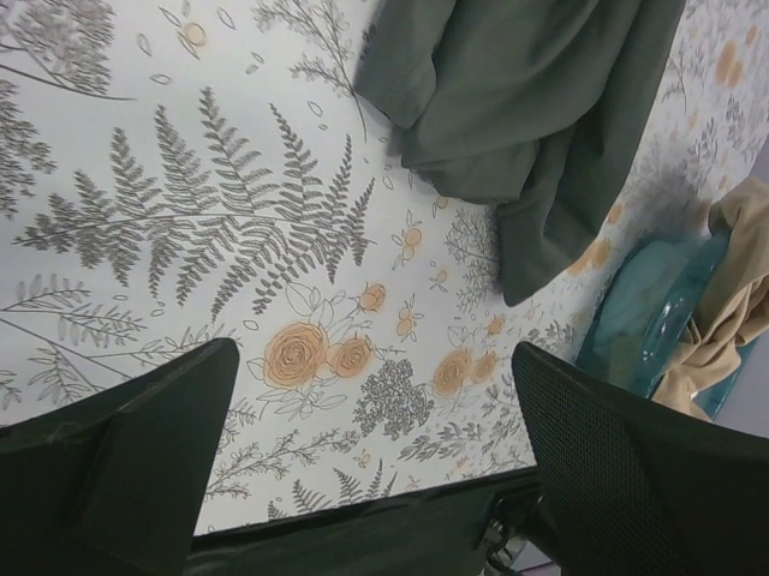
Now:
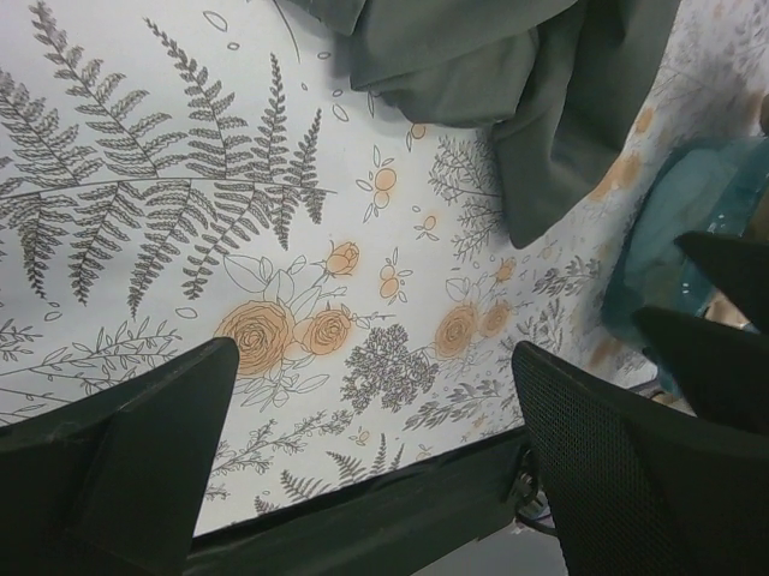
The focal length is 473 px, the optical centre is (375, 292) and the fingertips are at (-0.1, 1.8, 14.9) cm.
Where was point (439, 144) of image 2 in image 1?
[456, 214]
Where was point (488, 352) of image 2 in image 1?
[476, 396]
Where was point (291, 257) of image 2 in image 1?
[335, 290]
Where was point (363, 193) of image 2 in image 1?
[395, 246]
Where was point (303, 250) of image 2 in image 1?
[344, 285]
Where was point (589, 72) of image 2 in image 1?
[575, 173]
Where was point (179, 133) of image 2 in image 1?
[275, 184]
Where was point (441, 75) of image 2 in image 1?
[469, 163]
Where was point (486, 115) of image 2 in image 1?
[497, 196]
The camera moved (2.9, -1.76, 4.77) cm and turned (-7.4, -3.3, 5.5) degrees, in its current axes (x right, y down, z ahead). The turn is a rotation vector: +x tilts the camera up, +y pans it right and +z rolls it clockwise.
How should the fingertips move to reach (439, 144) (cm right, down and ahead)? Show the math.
In image 1: (456, 214)
Lens distortion: small
Without the rotation = (456, 214) rotated by (7.4, 3.3, -5.5) degrees = (476, 139)
Shift in x = 476 - 439 = 37 px
Pixels from centre = 476 - 375 = 101 px
Depth = (focal length * move right - pixels from centre * move ahead) / shift = (473 * 2.9 - 101 * 4.77) / 37 = (1371.7 - 481.77) / 37 = 889.93 / 37 = 24.1 cm
Right of the camera = (x - centre x) * depth / focal length = (439 - 375) * 24.1 / 473 = 3.3 cm
Down from the camera = (y - centre y) * depth / focal length = (144 - 292) * 24.1 / 473 = -7.5 cm
Offset = (right, down, depth) - fingertips = (3.3, -7.5, 24.1) - (-0.1, 1.8, 14.9) = (3.4, -9.3, 9.2) cm
Between the fingers? no
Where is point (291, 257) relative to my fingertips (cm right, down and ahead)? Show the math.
In image 1: (335, 290)
Lens distortion: small
Without the rotation = (335, 290) rotated by (7.4, 3.3, -5.5) degrees = (359, 231)
Shift in x = 359 - 291 = 68 px
Pixels from centre = 359 - 375 = -16 px
Depth = (focal length * move right - pixels from centre * move ahead) / shift = (473 * 2.9 - (-16) * 4.77) / 68 = (1371.7 - (-76.32)) / 68 = 1448.02 / 68 = 21.3 cm
Right of the camera = (x - centre x) * depth / focal length = (291 - 375) * 21.3 / 473 = -3.8 cm
Down from the camera = (y - centre y) * depth / focal length = (257 - 292) * 21.3 / 473 = -1.6 cm
Offset = (right, down, depth) - fingertips = (-3.8, -1.6, 21.3) - (-0.1, 1.8, 14.9) = (-3.7, -3.4, 6.4) cm
Between the fingers? no
